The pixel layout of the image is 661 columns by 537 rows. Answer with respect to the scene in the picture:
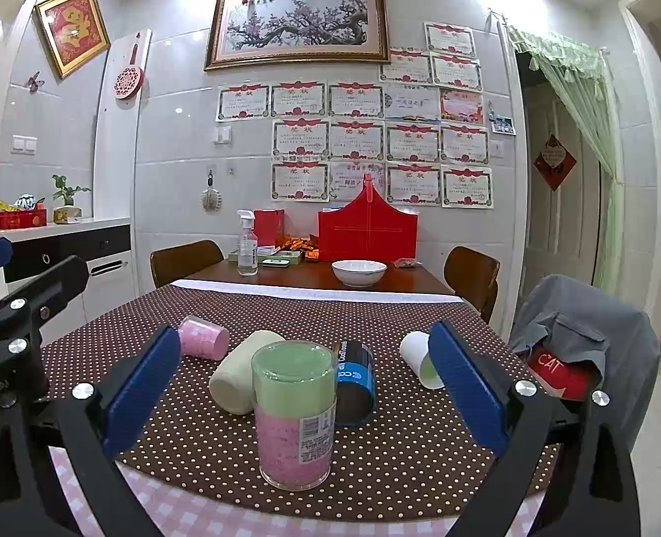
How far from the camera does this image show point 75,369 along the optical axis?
13.41 inches

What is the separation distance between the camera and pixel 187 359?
45.3cm

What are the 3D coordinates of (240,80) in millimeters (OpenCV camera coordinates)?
(-452, -963, 1337)

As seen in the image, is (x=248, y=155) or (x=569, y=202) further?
(x=569, y=202)

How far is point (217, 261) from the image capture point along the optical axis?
4.157 feet

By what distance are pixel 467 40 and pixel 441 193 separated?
900 mm

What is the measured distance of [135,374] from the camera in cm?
7.7

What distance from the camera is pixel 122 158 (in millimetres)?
1423

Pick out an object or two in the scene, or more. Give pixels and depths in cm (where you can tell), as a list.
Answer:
- blue-banded cup [355, 382]: 32.4 cm
- white bowl [358, 272]
- grey jacket [584, 329]
- dotted brown cloth [402, 455]: 28.1 cm
- spray bottle [247, 243]: 101.4 cm
- red basket [367, 228]: 126.4 cm

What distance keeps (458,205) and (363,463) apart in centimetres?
139.2

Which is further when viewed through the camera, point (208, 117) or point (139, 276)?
point (139, 276)

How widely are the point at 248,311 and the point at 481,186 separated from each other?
1286mm

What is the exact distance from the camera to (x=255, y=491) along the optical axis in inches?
8.72

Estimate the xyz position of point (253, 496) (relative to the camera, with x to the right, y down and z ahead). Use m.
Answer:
(-0.061, 0.205, 0.214)

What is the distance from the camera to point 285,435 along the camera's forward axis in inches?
8.42

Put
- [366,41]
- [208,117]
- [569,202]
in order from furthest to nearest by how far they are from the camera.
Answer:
[569,202] → [208,117] → [366,41]

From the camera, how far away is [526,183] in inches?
54.39

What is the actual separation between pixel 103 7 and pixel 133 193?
4.482 ft
